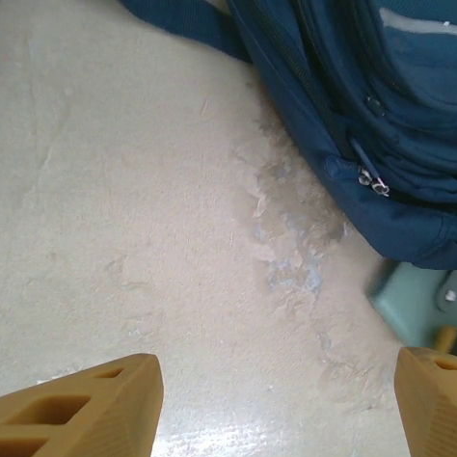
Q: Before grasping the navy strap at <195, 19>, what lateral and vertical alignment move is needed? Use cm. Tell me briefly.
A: Roughly 4.5 centimetres to the left and 8.6 centimetres up.
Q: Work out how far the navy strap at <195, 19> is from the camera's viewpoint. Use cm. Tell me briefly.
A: Roughly 21.1 centimetres.
